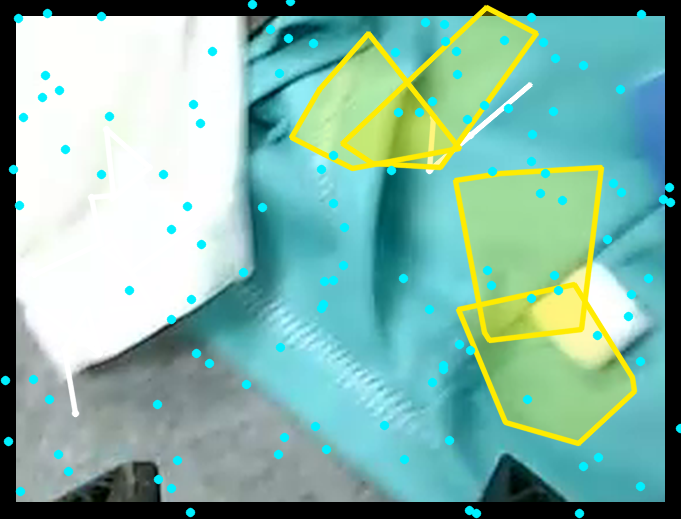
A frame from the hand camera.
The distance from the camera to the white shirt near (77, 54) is 25.8 centimetres.
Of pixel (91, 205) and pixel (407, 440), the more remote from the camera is pixel (91, 205).
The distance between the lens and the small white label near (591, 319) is 21.3 centimetres.
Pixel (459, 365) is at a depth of 21.9 centimetres.
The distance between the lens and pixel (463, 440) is 21.4 centimetres.
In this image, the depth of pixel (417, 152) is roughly 23.5 centimetres.
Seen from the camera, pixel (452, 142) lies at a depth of 23.3 centimetres.
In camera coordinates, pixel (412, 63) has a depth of 24.2 centimetres.
